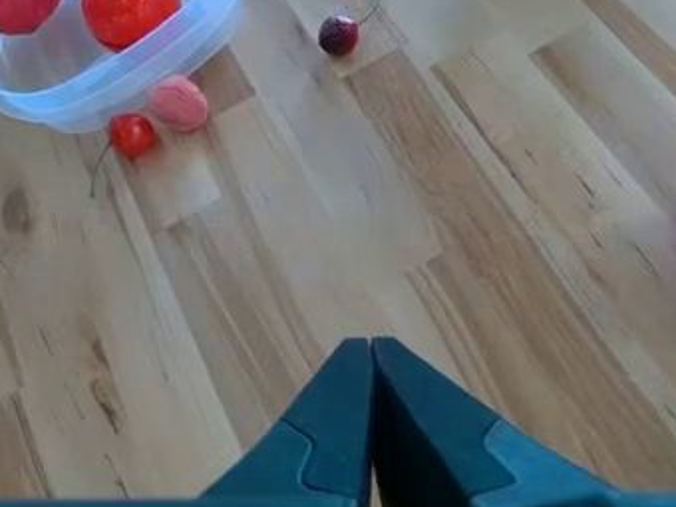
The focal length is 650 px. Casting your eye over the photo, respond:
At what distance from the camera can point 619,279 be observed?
30.2cm

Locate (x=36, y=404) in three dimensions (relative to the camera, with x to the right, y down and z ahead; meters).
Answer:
(-0.152, 0.076, 0.317)

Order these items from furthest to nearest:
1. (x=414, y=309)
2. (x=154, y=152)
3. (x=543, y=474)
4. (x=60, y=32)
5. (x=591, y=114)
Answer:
(x=60, y=32), (x=154, y=152), (x=591, y=114), (x=414, y=309), (x=543, y=474)

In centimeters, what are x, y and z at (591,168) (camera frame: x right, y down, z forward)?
(12.5, -4.2, 32.6)

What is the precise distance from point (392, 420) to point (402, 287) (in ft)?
0.756

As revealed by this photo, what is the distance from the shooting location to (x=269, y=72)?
14.89 inches

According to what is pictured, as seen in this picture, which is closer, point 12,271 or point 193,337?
point 193,337

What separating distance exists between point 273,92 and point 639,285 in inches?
8.56

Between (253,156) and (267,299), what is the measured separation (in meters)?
0.085

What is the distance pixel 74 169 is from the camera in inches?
14.62

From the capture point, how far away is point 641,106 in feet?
1.101

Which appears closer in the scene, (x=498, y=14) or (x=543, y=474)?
(x=543, y=474)

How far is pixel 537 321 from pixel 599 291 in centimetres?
3.2

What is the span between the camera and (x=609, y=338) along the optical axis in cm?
29.2

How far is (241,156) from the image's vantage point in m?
0.358

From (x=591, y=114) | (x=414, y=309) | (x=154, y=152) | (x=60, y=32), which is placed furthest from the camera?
(x=60, y=32)

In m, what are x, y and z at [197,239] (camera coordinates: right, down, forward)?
(-0.075, -0.007, 0.342)

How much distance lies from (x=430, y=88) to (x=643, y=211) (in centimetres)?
12.6

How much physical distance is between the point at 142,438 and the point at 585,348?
20.8cm

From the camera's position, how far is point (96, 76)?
34.7 cm

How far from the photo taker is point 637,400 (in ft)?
0.919

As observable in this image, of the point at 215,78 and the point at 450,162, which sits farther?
the point at 215,78

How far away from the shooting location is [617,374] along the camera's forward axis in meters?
0.286
